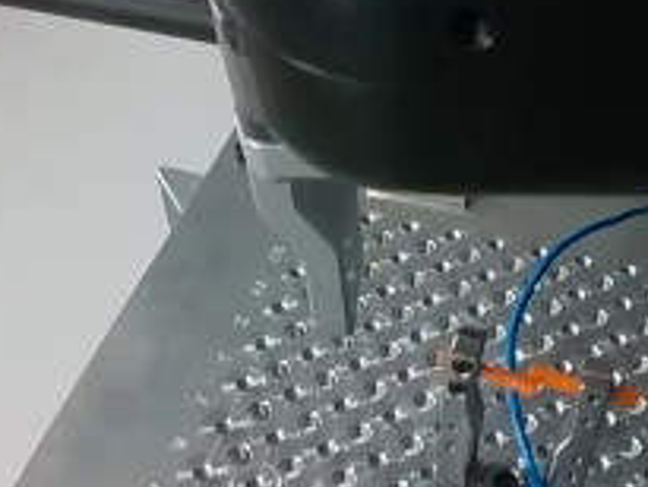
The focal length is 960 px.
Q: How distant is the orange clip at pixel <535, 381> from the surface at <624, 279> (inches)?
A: 9.7 in
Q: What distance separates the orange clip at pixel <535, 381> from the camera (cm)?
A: 17.8 cm
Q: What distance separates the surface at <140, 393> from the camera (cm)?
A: 38.2 cm
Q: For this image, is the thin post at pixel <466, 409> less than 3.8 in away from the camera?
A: nope
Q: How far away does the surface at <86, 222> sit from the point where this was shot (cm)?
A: 148.7 cm
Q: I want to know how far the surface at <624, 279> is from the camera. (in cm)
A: 40.6 cm
